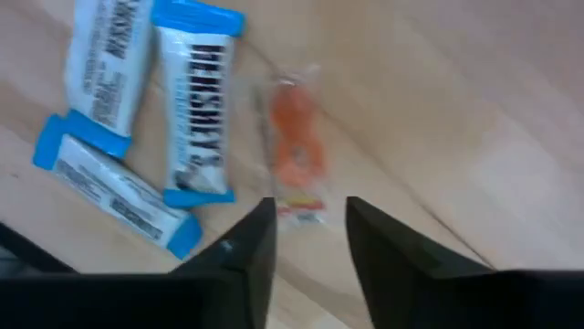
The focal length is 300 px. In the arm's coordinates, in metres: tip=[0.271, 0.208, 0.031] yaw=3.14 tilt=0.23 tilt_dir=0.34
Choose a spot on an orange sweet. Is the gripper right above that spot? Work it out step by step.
Orange sweet: pixel (297, 145)
Where the gripper would land: (328, 173)
Offset right in the image ≈ -0.015 m
Offset up in the image ≈ 0.013 m
Image right, in the arm's axes = (cos(yaw), sin(yaw)) = (cos(3.14), sin(3.14)) = (-1.000, 0.002)
Image up, in the arm's axes = (-sin(yaw), cos(yaw)) = (-0.002, -1.000)
Move = offset right * image right + offset up * image up = -0.015 * (-1.000, 0.002) + 0.013 * (-0.002, -1.000) = (0.015, -0.013) m
New position = tip + move = (0.271, 0.208) + (0.015, -0.013) = (0.286, 0.195) m
Distance to move = sqrt(0.015^2 + (-0.013)^2) = 0.01985 m
Lined up (within 0.02 m)? 0.01985 < 0.02, so yes
